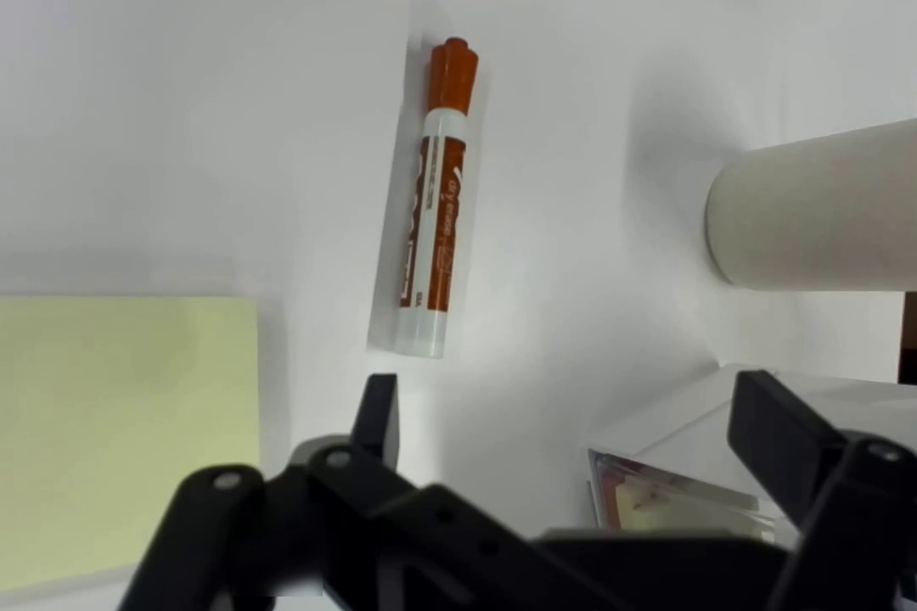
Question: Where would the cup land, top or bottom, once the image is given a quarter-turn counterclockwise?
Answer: top

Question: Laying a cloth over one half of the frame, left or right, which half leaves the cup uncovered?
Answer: left

